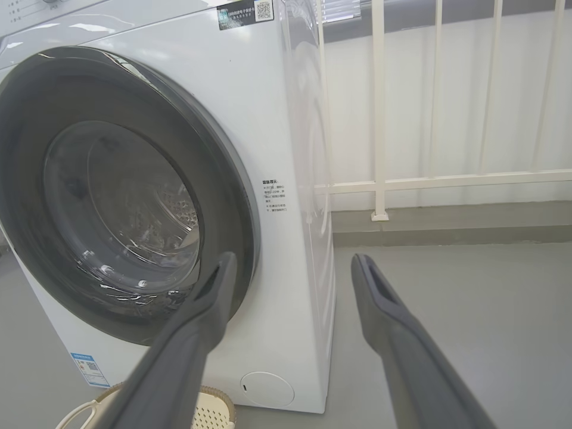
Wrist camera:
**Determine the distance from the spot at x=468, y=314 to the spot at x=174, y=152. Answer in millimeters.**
826 millimeters

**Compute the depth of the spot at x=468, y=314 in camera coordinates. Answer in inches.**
30.6 inches

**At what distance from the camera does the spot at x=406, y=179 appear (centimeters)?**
113.7 centimeters

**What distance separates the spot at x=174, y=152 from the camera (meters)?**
0.384 meters

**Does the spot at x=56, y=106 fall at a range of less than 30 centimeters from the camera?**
no

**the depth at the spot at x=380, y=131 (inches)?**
42.4 inches

